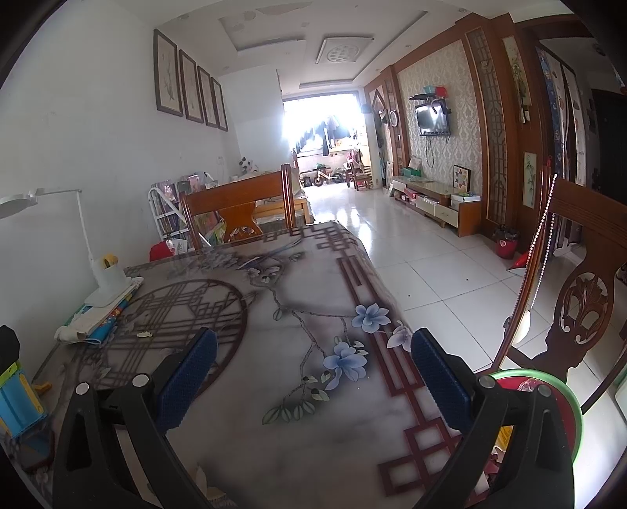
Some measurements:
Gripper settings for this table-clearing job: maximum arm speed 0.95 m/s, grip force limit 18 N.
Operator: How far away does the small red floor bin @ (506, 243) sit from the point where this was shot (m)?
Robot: about 1.597 m
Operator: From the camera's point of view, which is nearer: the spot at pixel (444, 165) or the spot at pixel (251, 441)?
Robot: the spot at pixel (251, 441)
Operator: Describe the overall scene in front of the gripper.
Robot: A table with a floral and lattice-patterned cover fills the foreground, with a white desk lamp on its left side and carved wooden chairs around it. Beyond it is a long, white-tiled living room with a wall-mounted TV above a low cabinet on the right. Bright daylight comes in from the far end, where clothes appear to be hanging.
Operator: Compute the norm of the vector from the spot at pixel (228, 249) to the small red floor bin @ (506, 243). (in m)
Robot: about 2.132 m
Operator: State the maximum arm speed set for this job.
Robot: The maximum arm speed is set to 0.95 m/s.
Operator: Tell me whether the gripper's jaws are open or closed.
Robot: The gripper's jaws are open, with a wide gap between them.
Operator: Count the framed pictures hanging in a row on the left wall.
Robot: There are four framed pictures in the row.
